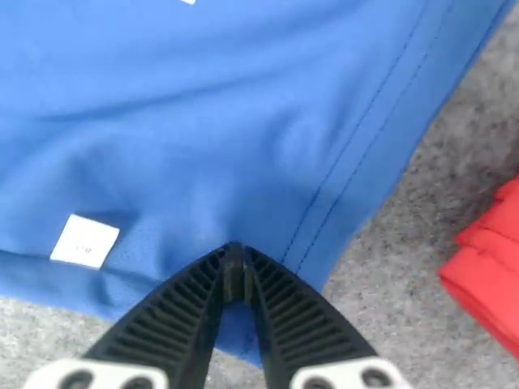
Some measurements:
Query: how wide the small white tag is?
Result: The real width of the small white tag is roughly 1.6 centimetres.
